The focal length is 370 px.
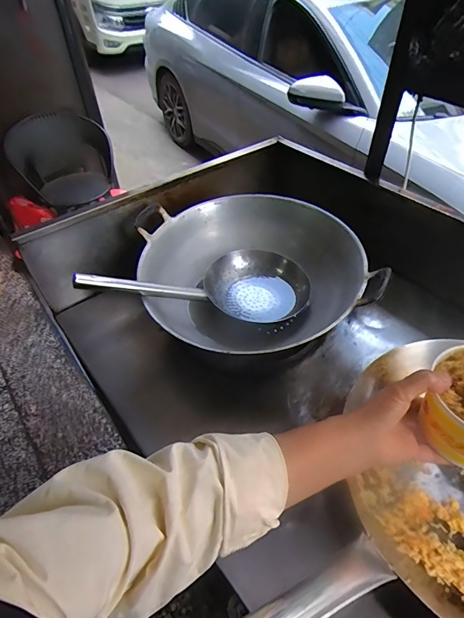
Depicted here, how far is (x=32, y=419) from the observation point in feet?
4.35

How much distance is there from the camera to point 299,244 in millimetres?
714

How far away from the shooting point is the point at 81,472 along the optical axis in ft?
0.95

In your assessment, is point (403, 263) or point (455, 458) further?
point (403, 263)

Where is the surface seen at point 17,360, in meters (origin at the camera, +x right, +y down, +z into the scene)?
(-0.839, 0.203, 1.453)

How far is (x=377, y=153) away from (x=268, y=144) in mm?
241

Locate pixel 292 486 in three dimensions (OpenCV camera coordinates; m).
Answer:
(0.057, 0.168, 0.351)

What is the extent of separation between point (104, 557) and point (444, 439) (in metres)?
0.34

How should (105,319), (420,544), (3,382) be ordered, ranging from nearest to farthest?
(420,544), (105,319), (3,382)

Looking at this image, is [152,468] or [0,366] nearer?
[152,468]

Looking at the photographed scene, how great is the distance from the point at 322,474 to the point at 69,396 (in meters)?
1.26

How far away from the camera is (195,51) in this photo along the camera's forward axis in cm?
230.9

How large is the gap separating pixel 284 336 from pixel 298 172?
1.301 ft

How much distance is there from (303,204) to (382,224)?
154mm

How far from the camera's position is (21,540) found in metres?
0.22

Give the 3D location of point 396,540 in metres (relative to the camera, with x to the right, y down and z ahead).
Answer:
(0.194, 0.274, 0.438)

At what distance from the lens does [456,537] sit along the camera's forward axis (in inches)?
18.37

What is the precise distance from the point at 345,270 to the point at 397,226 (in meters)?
0.14

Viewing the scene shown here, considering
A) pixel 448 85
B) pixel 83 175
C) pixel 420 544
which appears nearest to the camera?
pixel 420 544

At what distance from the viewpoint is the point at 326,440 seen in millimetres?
360

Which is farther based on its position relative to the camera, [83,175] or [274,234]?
[83,175]

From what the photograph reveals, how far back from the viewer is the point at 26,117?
1607 mm

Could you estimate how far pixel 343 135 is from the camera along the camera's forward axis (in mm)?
1863
